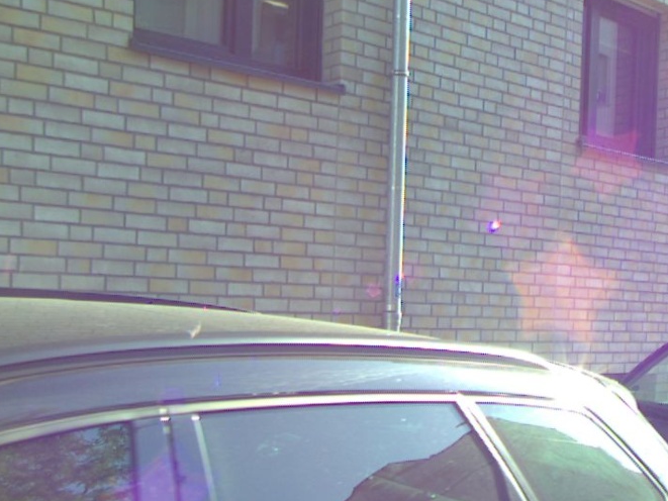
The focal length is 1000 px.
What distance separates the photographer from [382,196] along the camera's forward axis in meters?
6.30

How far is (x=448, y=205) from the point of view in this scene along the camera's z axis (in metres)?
6.73

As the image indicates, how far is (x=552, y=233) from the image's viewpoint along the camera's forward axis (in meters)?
7.50

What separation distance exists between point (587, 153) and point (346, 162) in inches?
95.5

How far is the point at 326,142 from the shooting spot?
6.04m

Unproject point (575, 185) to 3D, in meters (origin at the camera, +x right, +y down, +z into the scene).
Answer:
(1.80, -0.46, 7.64)

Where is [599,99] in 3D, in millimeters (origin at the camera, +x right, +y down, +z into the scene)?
(2131, -1161, 8277)

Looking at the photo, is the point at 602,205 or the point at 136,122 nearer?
the point at 136,122

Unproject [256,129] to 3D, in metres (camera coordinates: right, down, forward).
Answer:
(-0.44, -0.65, 5.68)

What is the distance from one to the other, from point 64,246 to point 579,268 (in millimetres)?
4229

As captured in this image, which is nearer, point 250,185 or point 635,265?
point 250,185

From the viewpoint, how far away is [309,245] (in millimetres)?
5932

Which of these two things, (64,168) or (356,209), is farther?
(356,209)

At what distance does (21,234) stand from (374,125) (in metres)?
2.38

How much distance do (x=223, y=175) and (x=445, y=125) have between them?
71.4 inches

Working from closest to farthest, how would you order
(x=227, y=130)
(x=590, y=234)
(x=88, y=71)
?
(x=88, y=71)
(x=227, y=130)
(x=590, y=234)

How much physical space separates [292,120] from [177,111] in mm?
773

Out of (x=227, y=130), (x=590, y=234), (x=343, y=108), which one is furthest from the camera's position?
(x=590, y=234)

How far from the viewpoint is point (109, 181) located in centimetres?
508

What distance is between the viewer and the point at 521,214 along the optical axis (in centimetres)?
721

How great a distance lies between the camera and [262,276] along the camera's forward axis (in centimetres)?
571

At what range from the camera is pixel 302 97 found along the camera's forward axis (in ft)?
19.4

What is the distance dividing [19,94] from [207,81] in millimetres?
1108
